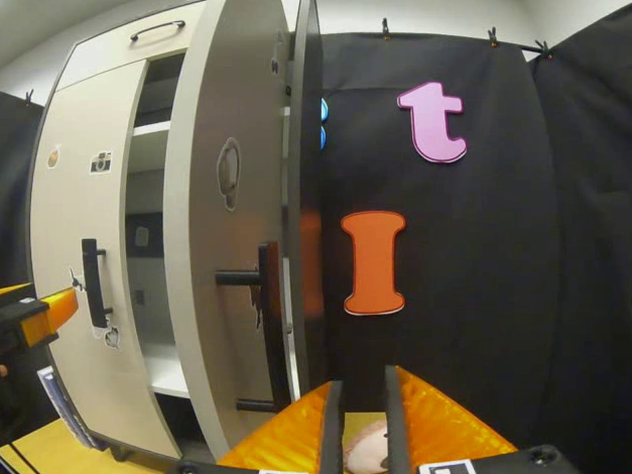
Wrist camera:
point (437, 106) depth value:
30.6in
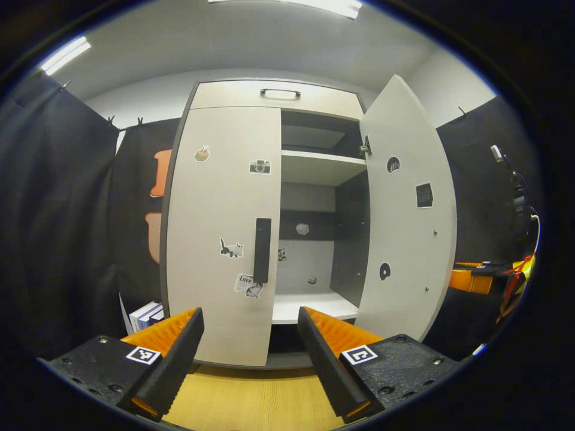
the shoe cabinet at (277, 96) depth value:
17.8in
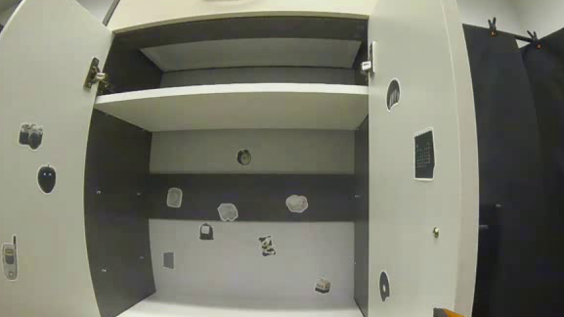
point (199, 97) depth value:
18.4in
